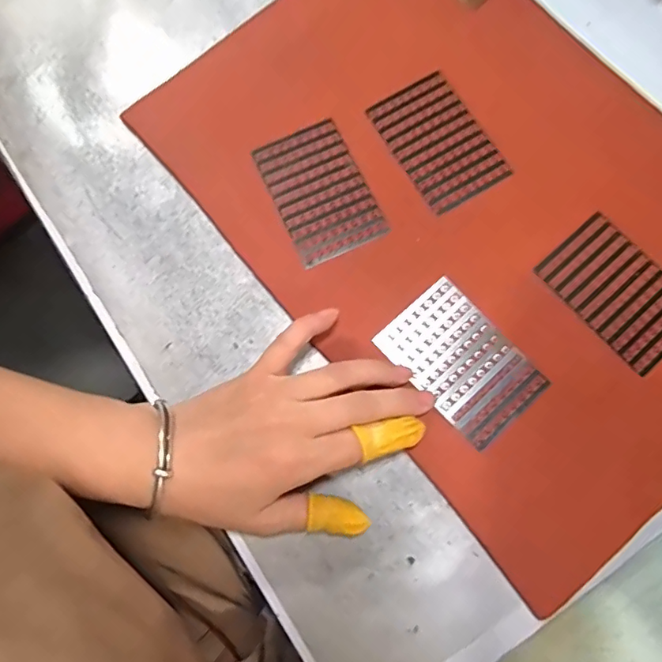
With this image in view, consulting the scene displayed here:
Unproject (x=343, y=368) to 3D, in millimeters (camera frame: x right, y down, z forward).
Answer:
(6, 19, 269)

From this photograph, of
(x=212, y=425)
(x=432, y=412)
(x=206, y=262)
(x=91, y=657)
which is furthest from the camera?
(x=206, y=262)

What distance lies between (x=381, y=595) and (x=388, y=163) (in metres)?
0.247

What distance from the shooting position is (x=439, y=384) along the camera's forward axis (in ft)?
0.958

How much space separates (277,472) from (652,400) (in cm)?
20.7

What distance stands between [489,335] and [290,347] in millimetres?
115

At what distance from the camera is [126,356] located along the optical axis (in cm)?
31.0

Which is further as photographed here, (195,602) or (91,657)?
(195,602)

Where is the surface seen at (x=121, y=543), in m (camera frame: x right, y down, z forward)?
(-0.130, 0.132, 0.323)

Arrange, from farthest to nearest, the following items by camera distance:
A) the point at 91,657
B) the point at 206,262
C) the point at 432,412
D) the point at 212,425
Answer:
the point at 206,262 > the point at 432,412 > the point at 212,425 > the point at 91,657

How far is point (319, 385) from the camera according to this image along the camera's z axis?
263 mm

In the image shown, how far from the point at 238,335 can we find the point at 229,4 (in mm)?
233

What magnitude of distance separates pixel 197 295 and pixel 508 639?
25.4 centimetres

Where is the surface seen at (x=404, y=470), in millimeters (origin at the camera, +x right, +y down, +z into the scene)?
(41, 78, 289)

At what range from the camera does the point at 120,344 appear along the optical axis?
0.311m

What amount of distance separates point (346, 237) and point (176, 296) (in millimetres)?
108

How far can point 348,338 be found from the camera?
29.7 centimetres

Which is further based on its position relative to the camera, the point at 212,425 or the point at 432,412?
the point at 432,412

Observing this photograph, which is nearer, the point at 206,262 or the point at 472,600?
the point at 472,600

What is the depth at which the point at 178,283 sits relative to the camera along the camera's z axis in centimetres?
31.5

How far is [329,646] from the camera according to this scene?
0.269 meters

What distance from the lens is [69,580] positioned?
17.9cm

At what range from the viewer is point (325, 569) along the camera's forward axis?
27.7 cm
